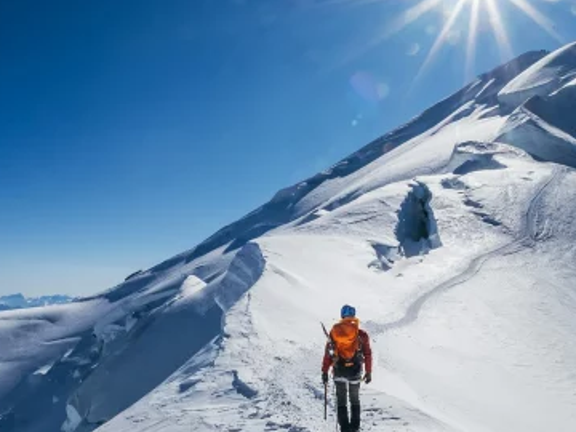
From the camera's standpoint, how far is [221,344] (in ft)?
47.9

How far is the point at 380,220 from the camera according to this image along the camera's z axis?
117ft

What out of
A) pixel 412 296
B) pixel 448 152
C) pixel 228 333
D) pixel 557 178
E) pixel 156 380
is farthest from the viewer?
pixel 448 152

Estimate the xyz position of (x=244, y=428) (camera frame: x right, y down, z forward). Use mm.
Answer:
(-794, 3795, 9179)

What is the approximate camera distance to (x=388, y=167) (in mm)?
74725

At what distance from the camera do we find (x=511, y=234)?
31694 mm

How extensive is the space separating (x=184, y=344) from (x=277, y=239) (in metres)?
8.09

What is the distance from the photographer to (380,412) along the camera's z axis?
31.2 ft

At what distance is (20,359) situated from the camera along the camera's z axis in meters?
74.4

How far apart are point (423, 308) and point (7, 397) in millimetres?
64634

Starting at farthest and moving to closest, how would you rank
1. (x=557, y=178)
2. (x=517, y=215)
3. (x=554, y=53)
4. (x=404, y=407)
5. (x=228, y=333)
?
(x=554, y=53)
(x=557, y=178)
(x=517, y=215)
(x=228, y=333)
(x=404, y=407)

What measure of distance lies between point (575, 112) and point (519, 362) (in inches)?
1944

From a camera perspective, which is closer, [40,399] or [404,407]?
[404,407]

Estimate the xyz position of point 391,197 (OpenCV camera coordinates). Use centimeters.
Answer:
(769, -132, 4043)

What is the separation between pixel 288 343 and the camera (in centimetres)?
1474

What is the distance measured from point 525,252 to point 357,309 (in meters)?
13.9

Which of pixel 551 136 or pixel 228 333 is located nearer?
pixel 228 333

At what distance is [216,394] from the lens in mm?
11251

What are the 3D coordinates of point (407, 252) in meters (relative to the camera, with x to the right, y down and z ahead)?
(6.97, 2.18, 31.56)

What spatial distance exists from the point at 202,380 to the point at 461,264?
18.4 m

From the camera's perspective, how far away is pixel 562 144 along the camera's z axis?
4885 cm

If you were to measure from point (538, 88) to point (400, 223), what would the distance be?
43.9 meters
